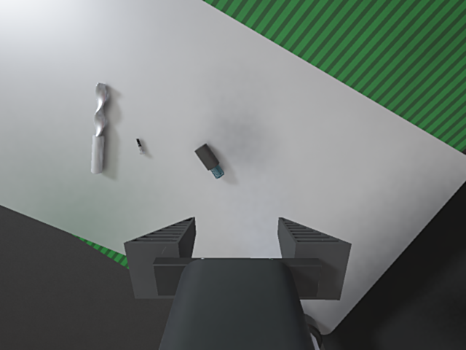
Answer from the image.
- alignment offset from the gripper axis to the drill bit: Left by 16 centimetres, then up by 5 centimetres
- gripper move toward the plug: Left by 3 centimetres, then up by 2 centimetres, then forward by 12 centimetres
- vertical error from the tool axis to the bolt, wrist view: Up by 3 centimetres
